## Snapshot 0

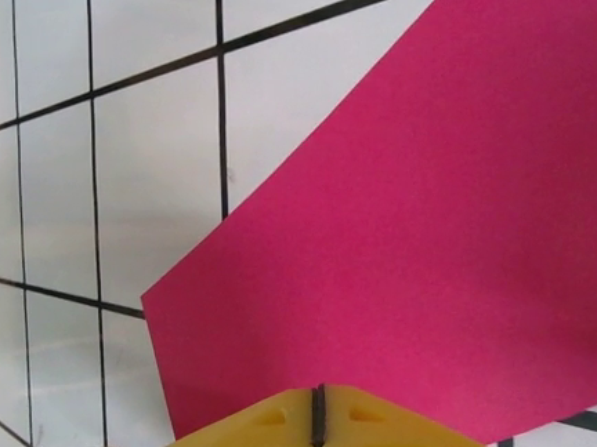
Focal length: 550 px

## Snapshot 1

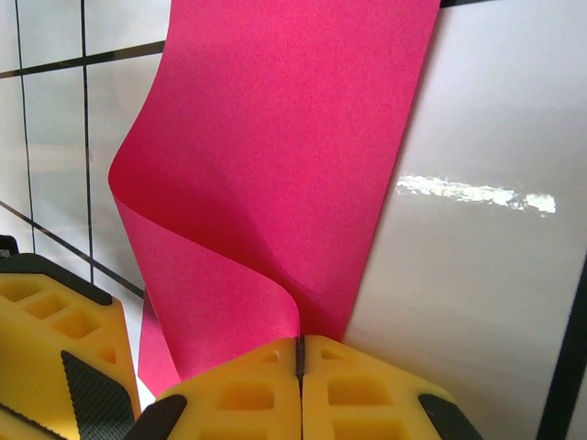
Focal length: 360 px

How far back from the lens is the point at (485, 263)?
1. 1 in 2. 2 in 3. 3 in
3

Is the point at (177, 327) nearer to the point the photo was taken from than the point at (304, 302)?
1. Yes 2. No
2

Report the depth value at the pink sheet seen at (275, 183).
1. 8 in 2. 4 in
2

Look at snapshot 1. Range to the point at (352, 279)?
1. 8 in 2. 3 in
2

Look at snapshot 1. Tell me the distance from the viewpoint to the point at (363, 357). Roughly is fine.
3 in

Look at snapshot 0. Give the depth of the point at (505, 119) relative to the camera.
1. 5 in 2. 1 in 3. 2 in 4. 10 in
1

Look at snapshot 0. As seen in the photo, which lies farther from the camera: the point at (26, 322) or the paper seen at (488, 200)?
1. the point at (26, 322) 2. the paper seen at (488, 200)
1

